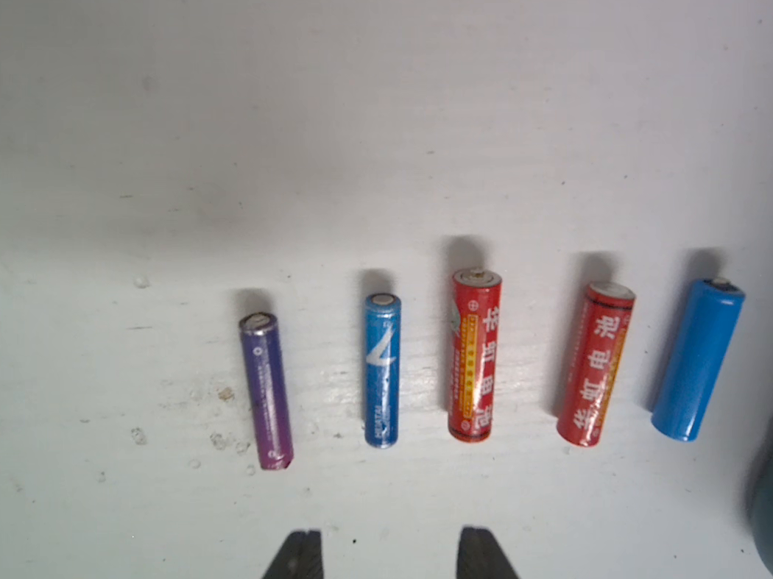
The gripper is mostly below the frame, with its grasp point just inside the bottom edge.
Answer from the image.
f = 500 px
The fingertips would come level with the blue-capped battery located at (x=713, y=299) after a forward move of 6.4 centimeters.
The horizontal and vertical correction to target the blue-capped battery located at (x=713, y=299) is 9.3 centimeters right and 1.6 centimeters up.
The sideways and vertical offset from the gripper's axis to the slim purple cylindrical battery located at (x=257, y=327) is 3.6 centimeters left and 1.9 centimeters up.
The along-axis distance from the fingertips to the slim purple cylindrical battery located at (x=257, y=327) works out to 4.6 centimeters.
